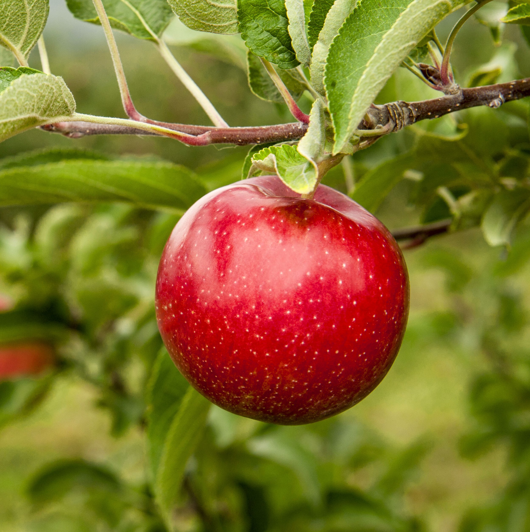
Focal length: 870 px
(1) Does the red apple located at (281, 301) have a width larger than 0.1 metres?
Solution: No
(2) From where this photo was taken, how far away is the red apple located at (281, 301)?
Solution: That's 26.1 centimetres.
